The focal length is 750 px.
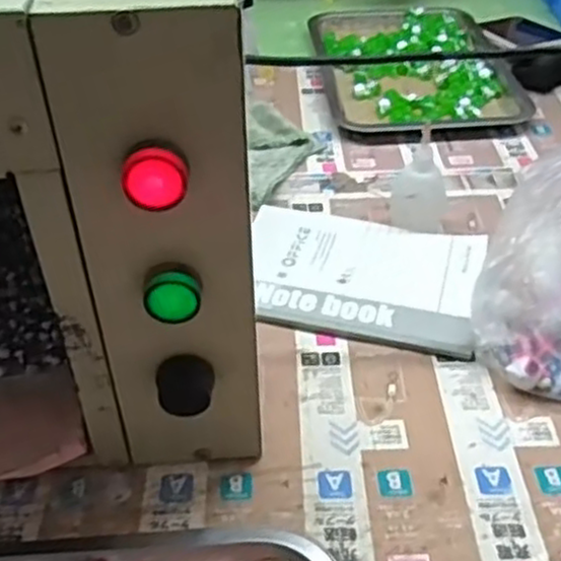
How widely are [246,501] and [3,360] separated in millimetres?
193

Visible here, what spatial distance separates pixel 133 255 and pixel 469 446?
0.812 feet

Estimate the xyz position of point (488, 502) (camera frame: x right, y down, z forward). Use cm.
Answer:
(12.2, 13.0, 43.7)

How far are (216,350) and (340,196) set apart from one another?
0.32 m

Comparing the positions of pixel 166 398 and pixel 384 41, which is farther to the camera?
pixel 384 41

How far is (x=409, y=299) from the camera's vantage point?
563 mm

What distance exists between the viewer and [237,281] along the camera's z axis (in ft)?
1.22

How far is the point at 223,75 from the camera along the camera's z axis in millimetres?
302

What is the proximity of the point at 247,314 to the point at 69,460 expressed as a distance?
15.1 centimetres

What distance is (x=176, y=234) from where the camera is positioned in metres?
0.35

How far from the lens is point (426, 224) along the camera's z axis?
635 millimetres

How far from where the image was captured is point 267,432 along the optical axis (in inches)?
18.73

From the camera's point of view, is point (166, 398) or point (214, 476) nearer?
point (166, 398)

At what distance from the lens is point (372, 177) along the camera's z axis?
69.8 centimetres

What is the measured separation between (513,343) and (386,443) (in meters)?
0.12

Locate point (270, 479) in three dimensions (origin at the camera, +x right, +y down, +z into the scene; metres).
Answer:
(-0.006, 0.120, 0.449)

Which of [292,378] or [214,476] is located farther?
[292,378]

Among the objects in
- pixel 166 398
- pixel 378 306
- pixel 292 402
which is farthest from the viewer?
pixel 378 306

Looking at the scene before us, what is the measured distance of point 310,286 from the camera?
0.57m

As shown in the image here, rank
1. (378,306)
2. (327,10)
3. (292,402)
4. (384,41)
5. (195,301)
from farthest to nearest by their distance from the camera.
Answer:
(327,10) → (384,41) → (378,306) → (292,402) → (195,301)

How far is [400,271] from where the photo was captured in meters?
0.59

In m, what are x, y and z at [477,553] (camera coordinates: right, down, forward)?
(0.109, 0.151, 0.412)

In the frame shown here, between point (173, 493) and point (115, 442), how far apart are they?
0.05m
